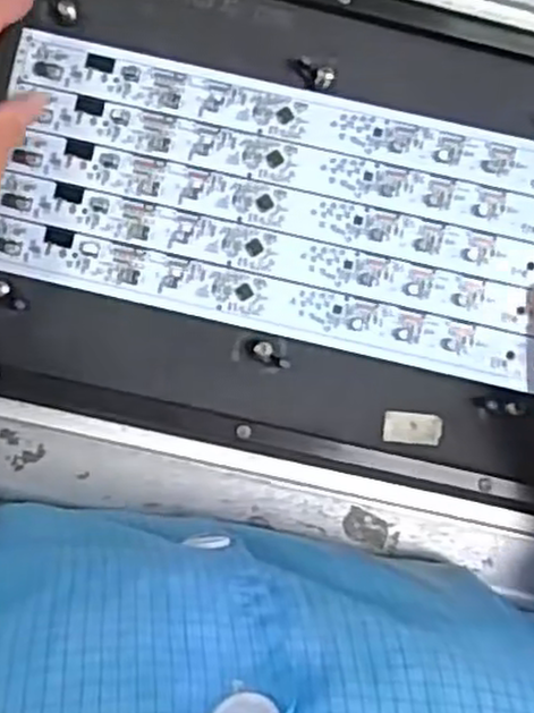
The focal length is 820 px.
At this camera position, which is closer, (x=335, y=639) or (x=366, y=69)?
(x=335, y=639)

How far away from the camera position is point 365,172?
399mm

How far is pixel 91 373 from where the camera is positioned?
0.406 m

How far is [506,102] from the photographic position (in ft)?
1.414

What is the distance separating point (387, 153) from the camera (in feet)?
1.310

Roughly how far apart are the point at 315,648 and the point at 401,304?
0.605ft

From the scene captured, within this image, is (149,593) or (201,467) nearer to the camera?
(149,593)

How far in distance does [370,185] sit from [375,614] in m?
0.205

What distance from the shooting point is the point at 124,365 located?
1.346 ft

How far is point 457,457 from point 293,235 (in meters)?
0.142

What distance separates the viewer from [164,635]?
0.857 ft

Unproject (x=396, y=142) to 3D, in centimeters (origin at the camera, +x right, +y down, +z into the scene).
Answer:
(6.3, -10.5, 39.9)

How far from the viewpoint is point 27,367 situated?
0.397m

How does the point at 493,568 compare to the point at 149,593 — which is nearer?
the point at 149,593

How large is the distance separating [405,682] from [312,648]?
3.0cm

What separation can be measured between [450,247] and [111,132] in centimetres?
17.5

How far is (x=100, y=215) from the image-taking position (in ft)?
1.301

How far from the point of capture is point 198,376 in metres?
0.413

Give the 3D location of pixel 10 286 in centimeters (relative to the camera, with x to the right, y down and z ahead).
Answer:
(-12.5, -3.4, 39.5)

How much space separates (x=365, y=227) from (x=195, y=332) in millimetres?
100

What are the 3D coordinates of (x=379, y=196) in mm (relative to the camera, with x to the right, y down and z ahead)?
(55, -78, 400)
